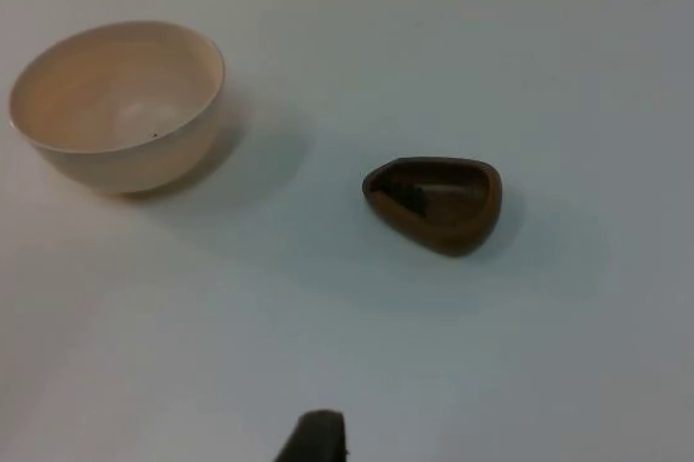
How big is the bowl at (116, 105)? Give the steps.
Real size ~ 14.1 cm
Opposite edges: (9, 107), (218, 107)
Apparent size = 218 - 9 = 209 px
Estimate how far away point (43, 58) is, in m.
0.553
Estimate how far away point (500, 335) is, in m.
0.457
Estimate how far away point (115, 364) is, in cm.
46.1
